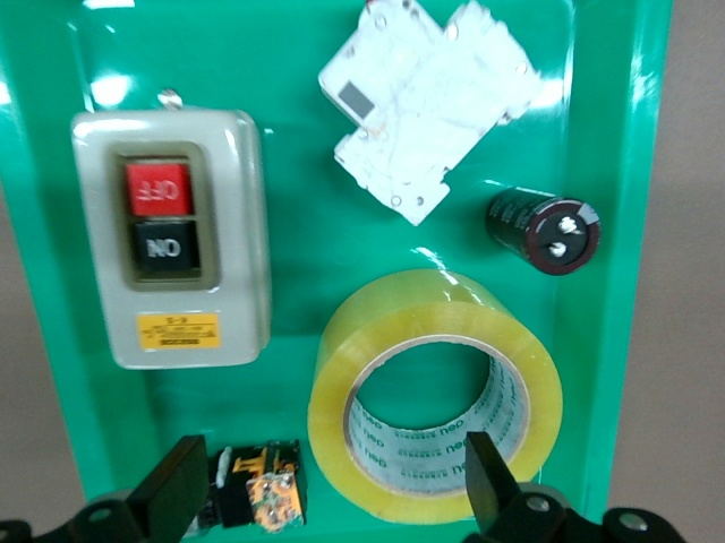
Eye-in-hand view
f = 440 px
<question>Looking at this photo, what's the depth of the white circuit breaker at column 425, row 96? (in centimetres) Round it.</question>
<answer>Roughly 16 centimetres.</answer>
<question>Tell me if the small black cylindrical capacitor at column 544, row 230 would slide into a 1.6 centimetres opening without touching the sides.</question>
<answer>No.</answer>
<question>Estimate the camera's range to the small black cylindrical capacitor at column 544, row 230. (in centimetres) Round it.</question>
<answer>The depth is 17 centimetres.</answer>
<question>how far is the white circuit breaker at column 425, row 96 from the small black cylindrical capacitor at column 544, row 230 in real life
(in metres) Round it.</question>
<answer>0.07 metres or so.</answer>
